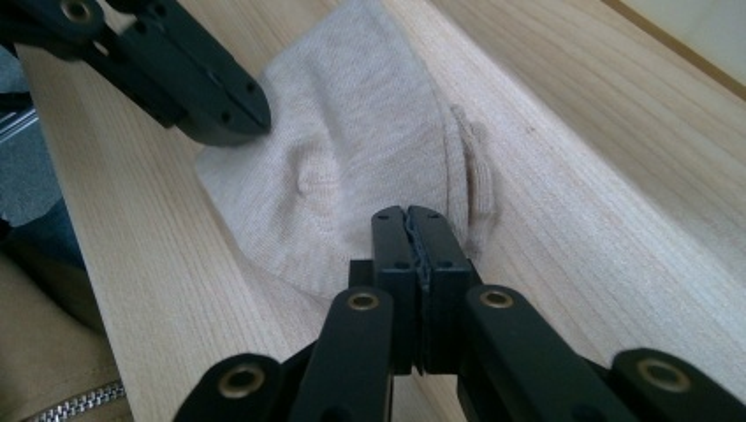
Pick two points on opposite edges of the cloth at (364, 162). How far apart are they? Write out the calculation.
Real size ≈ 7.0 cm
Endpoints: (244, 254), (444, 102)
Apparent size = sqrt((444 - 244)^2 + (254 - 102)^2) = 251 px
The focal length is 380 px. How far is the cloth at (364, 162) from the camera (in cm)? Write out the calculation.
Distance = focal length * real size / apparent size = 380 * 7.0 / 251 = 10.6 cm
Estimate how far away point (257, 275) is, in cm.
12.9
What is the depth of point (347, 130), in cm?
10.9
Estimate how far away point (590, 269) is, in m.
0.111
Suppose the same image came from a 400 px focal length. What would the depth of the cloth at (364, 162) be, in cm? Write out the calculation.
Distance = focal length * real size / apparent size = 400 * 7.0 / 251 = 11.2 cm
